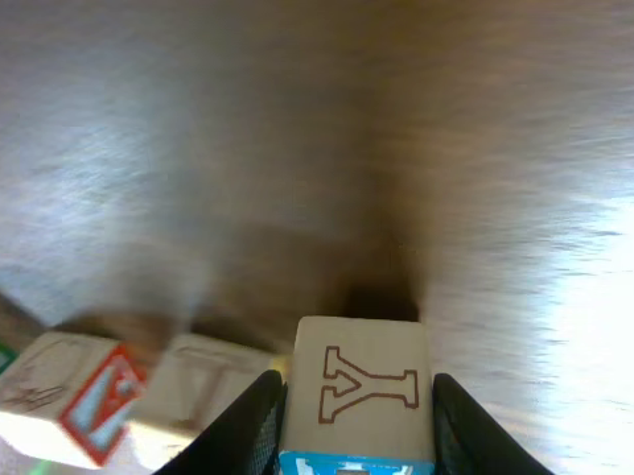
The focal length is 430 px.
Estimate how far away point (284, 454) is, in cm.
7.8
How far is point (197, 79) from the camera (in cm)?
8.1
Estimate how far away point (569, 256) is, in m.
0.086
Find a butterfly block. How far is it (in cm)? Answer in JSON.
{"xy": [57, 404], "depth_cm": 12.2}
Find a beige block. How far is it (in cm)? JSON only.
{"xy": [209, 368], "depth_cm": 12.3}
